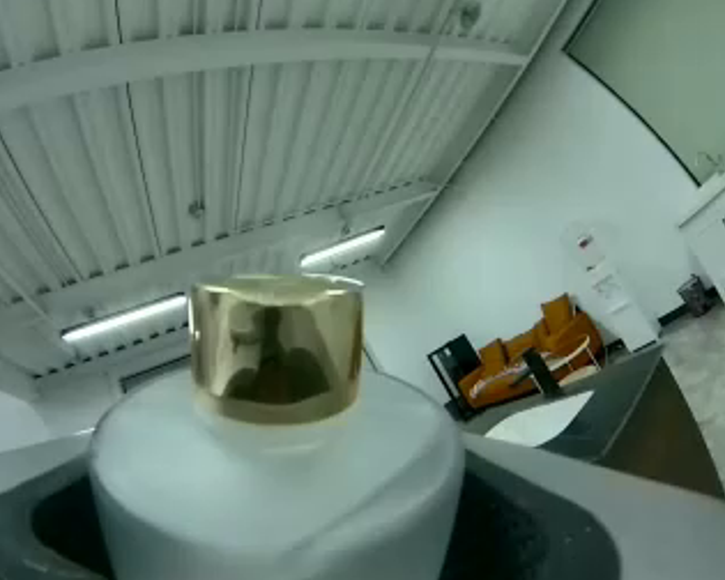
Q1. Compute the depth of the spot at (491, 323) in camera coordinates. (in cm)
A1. Its depth is about 492.1 cm.

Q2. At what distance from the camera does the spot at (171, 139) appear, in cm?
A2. It's about 184.0 cm away.

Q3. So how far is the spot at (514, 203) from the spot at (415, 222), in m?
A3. It comes to 1.551 m.

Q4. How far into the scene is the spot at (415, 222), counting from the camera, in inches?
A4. Maybe 204.7 in.

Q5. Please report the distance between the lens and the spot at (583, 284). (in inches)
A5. The camera is 144.8 in from the spot at (583, 284).

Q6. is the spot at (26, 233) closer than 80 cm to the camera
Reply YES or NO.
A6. NO

